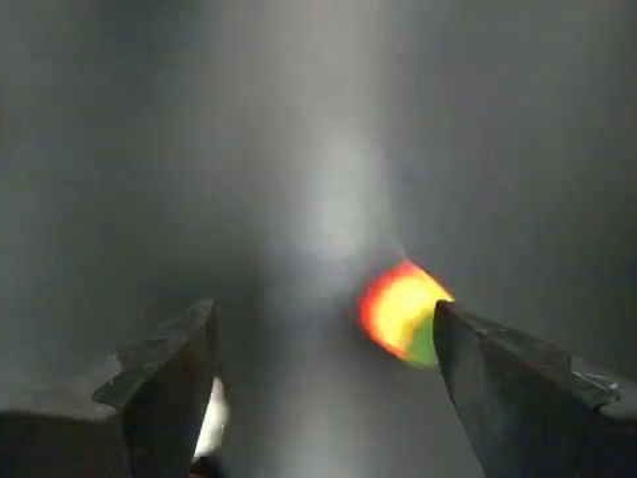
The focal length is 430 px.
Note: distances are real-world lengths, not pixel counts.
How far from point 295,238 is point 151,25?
10.6cm

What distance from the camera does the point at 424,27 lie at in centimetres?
19.0

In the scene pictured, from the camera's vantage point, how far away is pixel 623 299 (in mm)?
195

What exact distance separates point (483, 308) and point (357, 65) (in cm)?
11.6

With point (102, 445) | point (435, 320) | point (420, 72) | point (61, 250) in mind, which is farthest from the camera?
point (420, 72)

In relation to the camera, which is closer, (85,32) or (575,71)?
(85,32)

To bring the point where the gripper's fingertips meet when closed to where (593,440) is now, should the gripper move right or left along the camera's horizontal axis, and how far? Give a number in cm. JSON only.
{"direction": "right", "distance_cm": 3.5}

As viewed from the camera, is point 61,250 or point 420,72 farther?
point 420,72

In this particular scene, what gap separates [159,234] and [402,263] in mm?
100

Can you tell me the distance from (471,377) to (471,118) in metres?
0.13

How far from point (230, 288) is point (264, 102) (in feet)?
0.26

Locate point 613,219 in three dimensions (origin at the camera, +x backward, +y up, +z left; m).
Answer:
(-0.197, 0.008, -0.130)

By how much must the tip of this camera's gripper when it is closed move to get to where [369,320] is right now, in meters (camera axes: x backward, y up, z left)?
(-0.051, -0.010, -0.016)

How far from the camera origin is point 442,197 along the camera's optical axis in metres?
0.19

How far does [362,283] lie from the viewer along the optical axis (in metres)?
0.18

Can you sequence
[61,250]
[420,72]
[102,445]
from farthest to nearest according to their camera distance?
1. [420,72]
2. [61,250]
3. [102,445]

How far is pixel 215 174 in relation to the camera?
17.3 centimetres

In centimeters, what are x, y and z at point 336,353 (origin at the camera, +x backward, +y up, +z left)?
(-17.6, -4.7, -0.7)

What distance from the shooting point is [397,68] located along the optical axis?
0.19 m

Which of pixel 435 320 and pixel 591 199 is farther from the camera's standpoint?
pixel 591 199

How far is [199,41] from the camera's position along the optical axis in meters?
0.17

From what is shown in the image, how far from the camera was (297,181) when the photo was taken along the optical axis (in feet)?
0.58

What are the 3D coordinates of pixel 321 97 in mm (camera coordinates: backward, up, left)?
(-181, 59, -1)

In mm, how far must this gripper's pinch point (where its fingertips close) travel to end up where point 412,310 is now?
49

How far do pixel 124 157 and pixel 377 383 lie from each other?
0.14 metres

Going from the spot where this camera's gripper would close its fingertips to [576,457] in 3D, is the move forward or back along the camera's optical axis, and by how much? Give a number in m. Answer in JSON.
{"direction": "back", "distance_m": 0.047}

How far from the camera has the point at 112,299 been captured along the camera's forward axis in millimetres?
165
